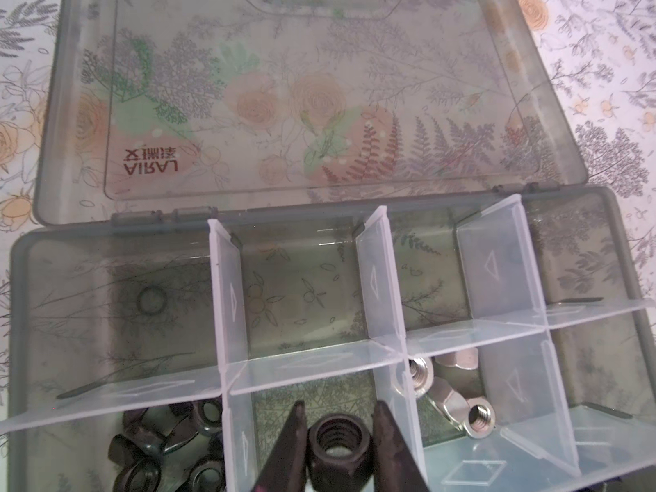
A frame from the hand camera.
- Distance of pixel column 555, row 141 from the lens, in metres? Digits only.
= 0.215
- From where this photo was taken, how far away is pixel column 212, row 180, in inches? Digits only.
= 6.9
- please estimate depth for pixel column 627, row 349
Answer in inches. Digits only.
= 5.8
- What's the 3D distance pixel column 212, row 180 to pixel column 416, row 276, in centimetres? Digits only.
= 14.0
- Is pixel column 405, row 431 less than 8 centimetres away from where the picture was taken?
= nope
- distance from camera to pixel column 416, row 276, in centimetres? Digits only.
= 17.7
